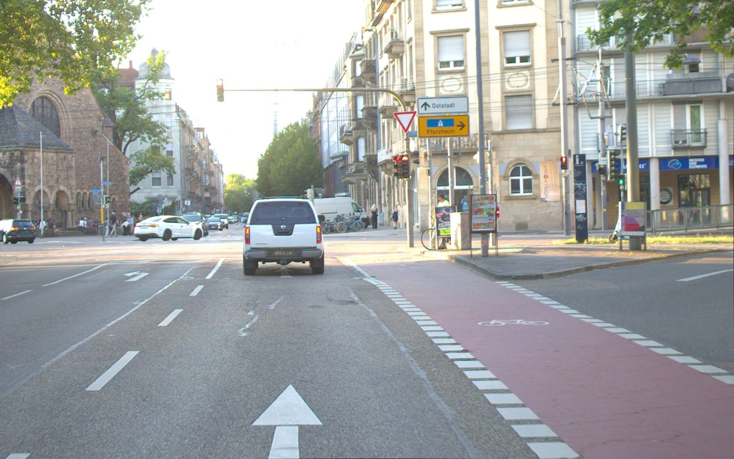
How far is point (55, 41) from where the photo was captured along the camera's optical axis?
48048 mm

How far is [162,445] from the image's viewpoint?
8.14 meters

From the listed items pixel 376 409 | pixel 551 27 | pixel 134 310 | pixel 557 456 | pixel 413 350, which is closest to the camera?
pixel 557 456

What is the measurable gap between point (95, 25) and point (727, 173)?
43515 millimetres

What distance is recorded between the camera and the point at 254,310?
61.6ft

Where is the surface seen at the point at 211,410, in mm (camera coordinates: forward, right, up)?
(9570, -1120, -1347)

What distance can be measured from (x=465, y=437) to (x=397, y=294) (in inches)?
500

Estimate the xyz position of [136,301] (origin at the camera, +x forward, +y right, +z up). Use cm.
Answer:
(2079, -362, -120)

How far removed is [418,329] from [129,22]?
98.8ft

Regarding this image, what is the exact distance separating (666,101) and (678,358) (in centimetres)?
6141

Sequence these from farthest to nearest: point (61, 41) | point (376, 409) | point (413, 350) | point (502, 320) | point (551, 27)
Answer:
point (551, 27) → point (61, 41) → point (502, 320) → point (413, 350) → point (376, 409)

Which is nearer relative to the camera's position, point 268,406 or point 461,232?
point 268,406

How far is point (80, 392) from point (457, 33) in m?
66.8

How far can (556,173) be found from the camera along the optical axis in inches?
2903

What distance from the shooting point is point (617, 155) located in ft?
203

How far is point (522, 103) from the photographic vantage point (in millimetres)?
74565

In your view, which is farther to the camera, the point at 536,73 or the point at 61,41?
the point at 536,73

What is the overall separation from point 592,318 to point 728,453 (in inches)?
342

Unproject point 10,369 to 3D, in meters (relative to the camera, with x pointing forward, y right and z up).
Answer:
(12.00, -3.24, -1.32)

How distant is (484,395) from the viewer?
33.9 ft

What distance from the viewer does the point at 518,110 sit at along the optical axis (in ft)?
245

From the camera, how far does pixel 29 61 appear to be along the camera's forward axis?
156ft

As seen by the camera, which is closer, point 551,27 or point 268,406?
point 268,406
